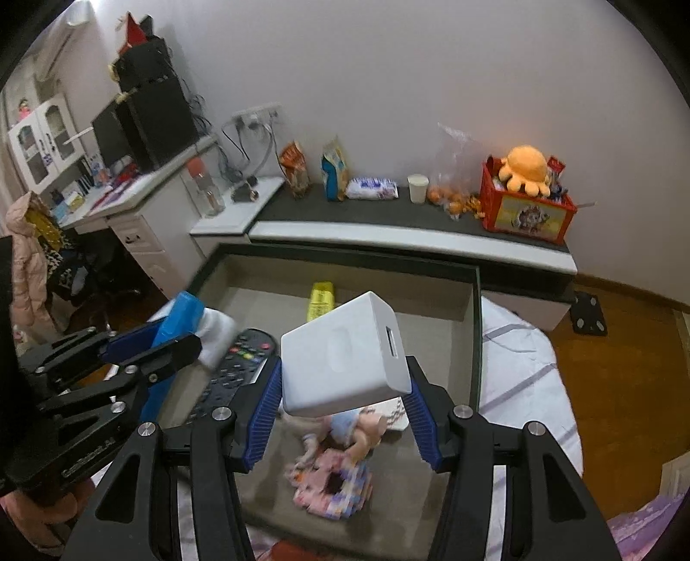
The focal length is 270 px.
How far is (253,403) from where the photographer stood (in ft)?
0.269

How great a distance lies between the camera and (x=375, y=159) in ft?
3.037

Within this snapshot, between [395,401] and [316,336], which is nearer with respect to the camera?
[316,336]

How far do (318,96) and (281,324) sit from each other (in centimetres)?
90.7

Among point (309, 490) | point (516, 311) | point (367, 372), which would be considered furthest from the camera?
point (516, 311)

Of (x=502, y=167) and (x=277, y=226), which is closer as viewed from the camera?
(x=502, y=167)

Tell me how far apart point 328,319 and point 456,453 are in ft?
0.228

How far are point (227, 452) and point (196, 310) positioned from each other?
0.143 m

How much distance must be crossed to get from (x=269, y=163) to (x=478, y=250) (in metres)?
0.921

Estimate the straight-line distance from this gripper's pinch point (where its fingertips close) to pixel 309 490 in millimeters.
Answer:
103

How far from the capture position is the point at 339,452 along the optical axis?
16.5 centimetres

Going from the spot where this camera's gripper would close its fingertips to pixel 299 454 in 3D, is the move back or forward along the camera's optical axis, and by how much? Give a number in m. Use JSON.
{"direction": "forward", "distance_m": 0.056}

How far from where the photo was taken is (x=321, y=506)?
0.139m

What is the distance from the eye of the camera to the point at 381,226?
33.01 inches

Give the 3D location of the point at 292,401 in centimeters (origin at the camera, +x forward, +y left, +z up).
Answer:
(9.8, 1.9, -4.1)

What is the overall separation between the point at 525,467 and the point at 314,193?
109.1cm

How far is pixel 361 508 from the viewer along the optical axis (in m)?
0.139

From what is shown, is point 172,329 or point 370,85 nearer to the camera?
point 172,329

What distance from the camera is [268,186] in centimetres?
105.9

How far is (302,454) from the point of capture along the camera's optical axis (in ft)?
0.608

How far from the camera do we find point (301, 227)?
89.4cm

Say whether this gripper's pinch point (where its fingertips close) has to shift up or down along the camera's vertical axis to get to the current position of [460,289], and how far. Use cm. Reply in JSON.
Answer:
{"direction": "up", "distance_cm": 4.3}

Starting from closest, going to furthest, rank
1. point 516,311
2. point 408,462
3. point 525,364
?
point 408,462 → point 525,364 → point 516,311

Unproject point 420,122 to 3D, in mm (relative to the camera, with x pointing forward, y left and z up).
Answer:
(756, -282, 607)

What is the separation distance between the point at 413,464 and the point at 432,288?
0.156 meters

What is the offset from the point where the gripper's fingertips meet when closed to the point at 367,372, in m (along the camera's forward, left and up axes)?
(-0.042, -0.008, 0.011)

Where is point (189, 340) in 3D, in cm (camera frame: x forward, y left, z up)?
(13.3, 8.6, -2.5)
